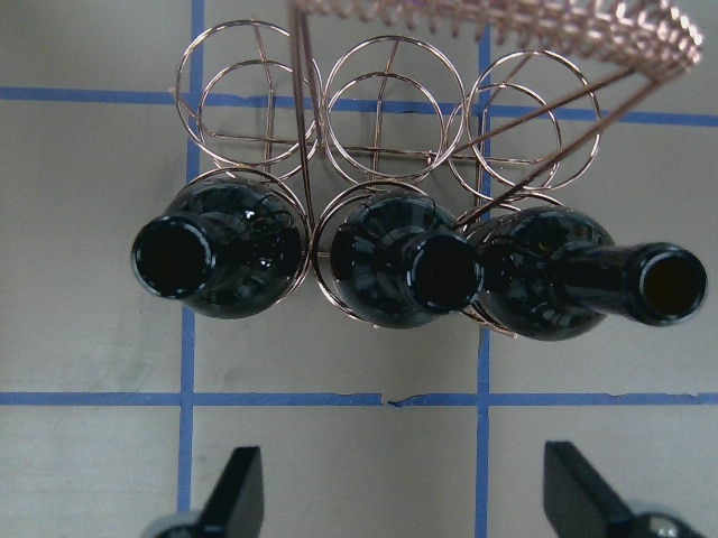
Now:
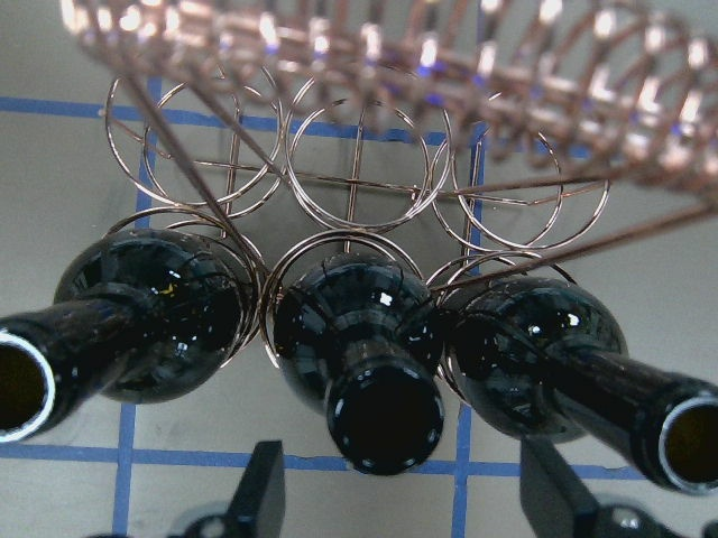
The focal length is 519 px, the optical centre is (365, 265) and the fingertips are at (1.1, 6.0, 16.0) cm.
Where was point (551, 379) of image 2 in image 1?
[559, 278]
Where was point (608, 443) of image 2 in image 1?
[607, 309]
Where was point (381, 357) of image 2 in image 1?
[432, 232]
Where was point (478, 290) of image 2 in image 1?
[492, 226]
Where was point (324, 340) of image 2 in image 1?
[377, 256]
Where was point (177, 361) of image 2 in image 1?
[255, 283]
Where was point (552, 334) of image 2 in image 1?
[557, 244]
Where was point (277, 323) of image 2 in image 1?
[333, 253]
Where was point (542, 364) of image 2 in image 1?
[550, 267]
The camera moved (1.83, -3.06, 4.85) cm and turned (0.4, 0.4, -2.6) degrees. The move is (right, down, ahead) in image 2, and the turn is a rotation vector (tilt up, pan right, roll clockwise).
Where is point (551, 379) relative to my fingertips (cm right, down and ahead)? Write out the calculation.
In image 1: (559, 278)
Lens distortion: small
With the camera's turn undone = (559, 278) rotated by (-0.4, -0.4, 2.6) degrees = (554, 290)
Parallax in y = 290 - 379 = -89 px
Pixels from centre = 290 - 265 = 25 px
Depth = (focal length · move down - pixels from centre · move ahead) / parallax = (519 · (-3.06) - 25 · 4.85) / (-89) = (-1588.14 - 121.25) / (-89) = -1709.39 / (-89) = 19.2 cm
Right of the camera = (x - centre x) · depth / focal length = (551 - 365) · 19.2 / 519 = 6.9 cm
Down from the camera = (y - centre y) · depth / focal length = (379 - 265) · 19.2 / 519 = 4.2 cm
Offset = (right, down, depth) - fingertips = (6.9, 4.2, 19.2) - (1.1, 6.0, 16.0) = (5.8, -1.8, 3.2) cm
Would closing now pinch that exact spot? no
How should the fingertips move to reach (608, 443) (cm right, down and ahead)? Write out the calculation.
In image 1: (607, 309)
Lens distortion: small
With the camera's turn undone = (607, 309) rotated by (-0.4, -0.4, 2.6) degrees = (600, 323)
Parallax in y = 323 - 443 = -120 px
Pixels from centre = 323 - 265 = 58 px
Depth = (focal length · move down - pixels from centre · move ahead) / parallax = (519 · (-3.06) - 58 · 4.85) / (-120) = (-1588.14 - 281.3) / (-120) = -1869.44 / (-120) = 15.6 cm
Right of the camera = (x - centre x) · depth / focal length = (608 - 365) · 15.6 / 519 = 7.3 cm
Down from the camera = (y - centre y) · depth / focal length = (443 - 265) · 15.6 / 519 = 5.4 cm
Offset = (right, down, depth) - fingertips = (7.3, 5.4, 15.6) - (1.1, 6.0, 16.0) = (6.2, -0.6, -0.4) cm
Would closing now pinch that exact spot? no
